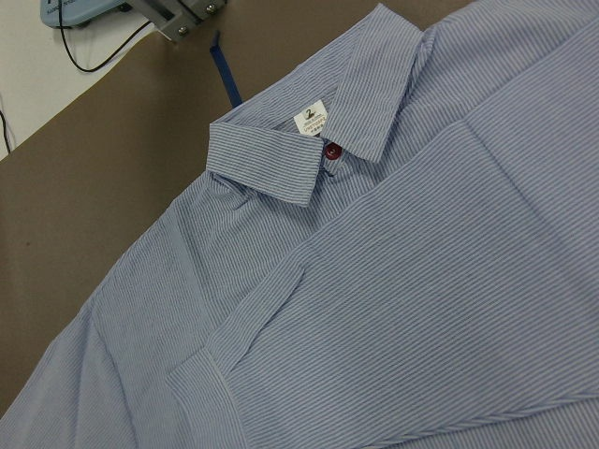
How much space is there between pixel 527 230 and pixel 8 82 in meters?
0.784

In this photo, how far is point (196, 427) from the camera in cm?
33.1

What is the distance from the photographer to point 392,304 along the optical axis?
288 millimetres

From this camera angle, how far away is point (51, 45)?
0.664 meters

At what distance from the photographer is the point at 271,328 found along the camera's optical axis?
0.321 meters

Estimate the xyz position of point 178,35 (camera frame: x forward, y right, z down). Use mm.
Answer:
(396, -112, -173)

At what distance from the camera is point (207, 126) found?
1.255ft

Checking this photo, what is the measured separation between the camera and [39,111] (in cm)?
65.2

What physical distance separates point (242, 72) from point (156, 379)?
271 mm

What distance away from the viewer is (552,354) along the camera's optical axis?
0.244 m

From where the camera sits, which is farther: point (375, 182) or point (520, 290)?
point (375, 182)

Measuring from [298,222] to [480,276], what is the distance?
0.438ft

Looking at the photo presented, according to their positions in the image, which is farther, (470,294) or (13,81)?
(13,81)

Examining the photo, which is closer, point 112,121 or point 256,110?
point 256,110

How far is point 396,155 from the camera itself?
0.994 feet

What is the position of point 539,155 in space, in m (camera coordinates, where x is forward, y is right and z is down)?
(0.265, 0.146, -0.041)

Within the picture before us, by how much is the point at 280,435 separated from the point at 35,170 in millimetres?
382

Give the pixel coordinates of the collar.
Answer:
[309, 141]
